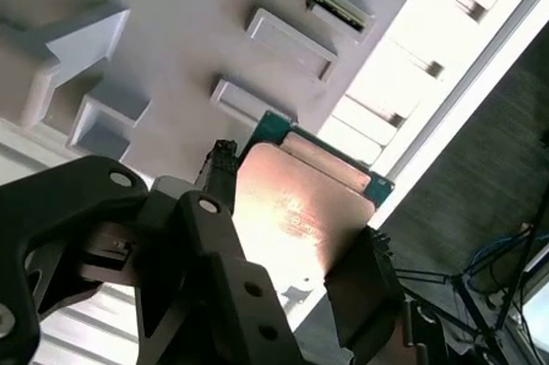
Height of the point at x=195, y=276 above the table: 9.7 inches.
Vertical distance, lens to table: 12.6 inches.
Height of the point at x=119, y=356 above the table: 0.0 inches.
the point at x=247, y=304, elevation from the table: 10.1 inches.
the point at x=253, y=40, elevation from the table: 0.0 inches.
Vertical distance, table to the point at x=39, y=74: 5.5 inches.
